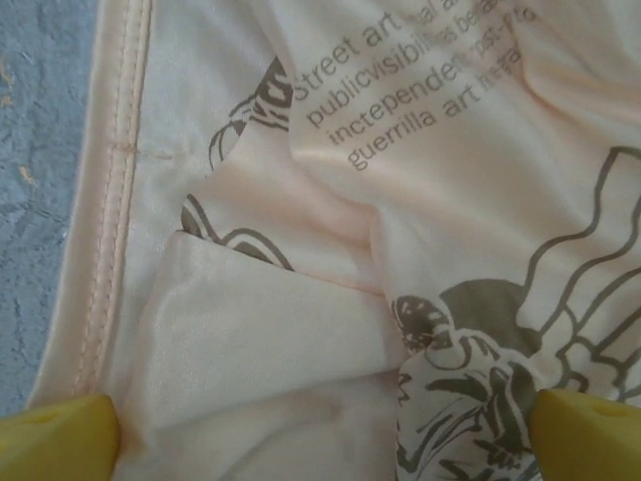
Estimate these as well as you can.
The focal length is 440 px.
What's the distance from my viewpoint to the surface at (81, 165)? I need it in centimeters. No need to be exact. 11 cm
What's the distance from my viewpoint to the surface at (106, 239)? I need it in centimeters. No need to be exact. 11 cm
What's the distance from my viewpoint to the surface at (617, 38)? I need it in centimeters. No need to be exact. 10 cm
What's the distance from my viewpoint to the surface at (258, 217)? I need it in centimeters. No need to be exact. 11 cm
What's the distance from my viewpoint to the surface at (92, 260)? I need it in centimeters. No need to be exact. 11 cm
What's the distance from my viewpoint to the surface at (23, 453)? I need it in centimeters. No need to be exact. 7 cm
